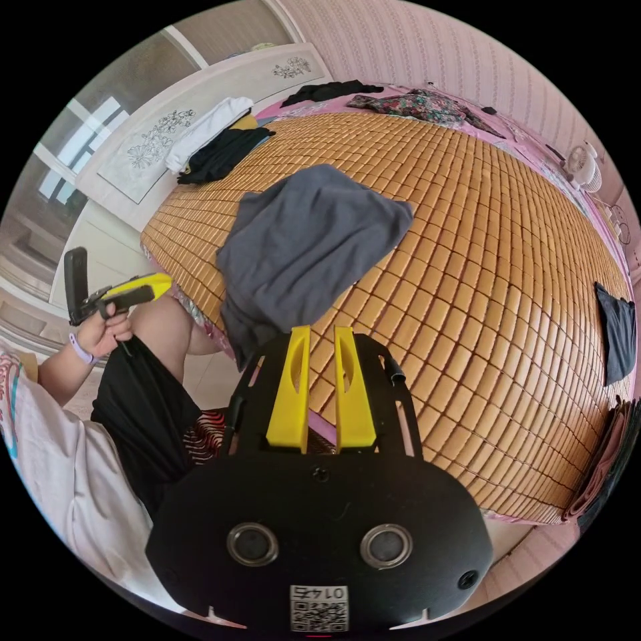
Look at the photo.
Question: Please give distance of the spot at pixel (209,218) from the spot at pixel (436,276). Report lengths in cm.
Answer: Around 49.8 centimetres.

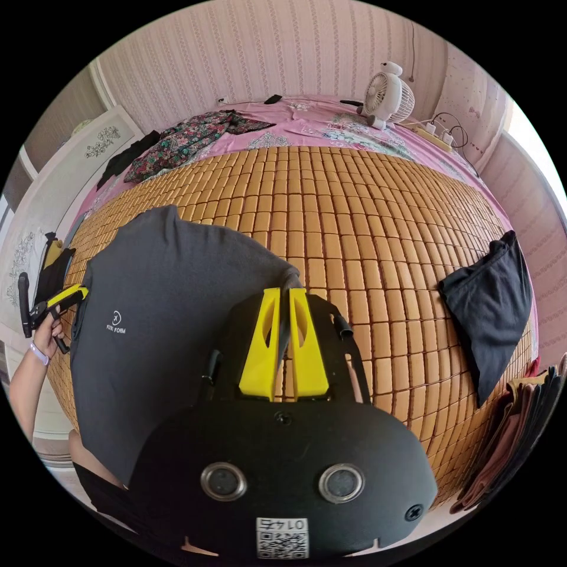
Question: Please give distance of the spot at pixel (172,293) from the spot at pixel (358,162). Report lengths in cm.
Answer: Around 41.5 centimetres.

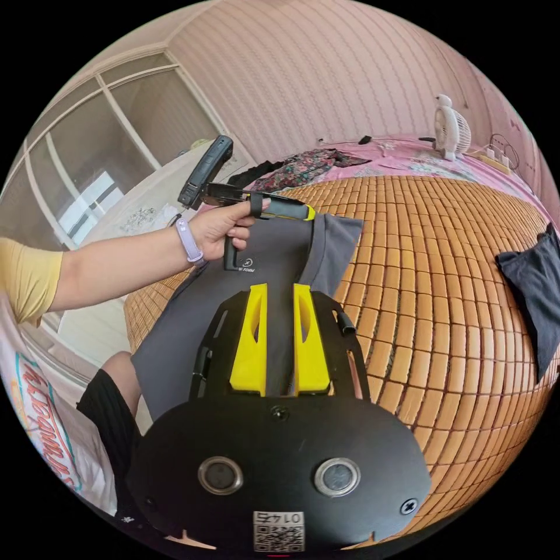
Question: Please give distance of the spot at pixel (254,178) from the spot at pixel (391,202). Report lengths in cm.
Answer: Around 111.6 centimetres.

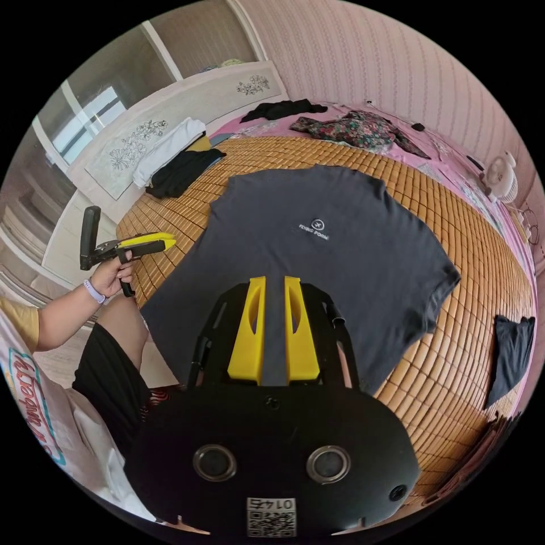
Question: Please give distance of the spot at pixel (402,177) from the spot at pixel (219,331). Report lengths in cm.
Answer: Around 55.9 centimetres.

